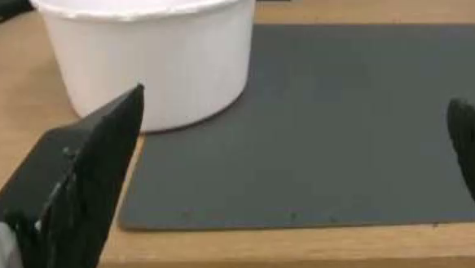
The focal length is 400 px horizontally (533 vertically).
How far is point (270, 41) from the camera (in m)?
0.565
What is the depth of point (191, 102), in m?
0.359
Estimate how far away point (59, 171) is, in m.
0.083
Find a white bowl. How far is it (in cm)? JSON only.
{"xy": [162, 22], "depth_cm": 31.6}
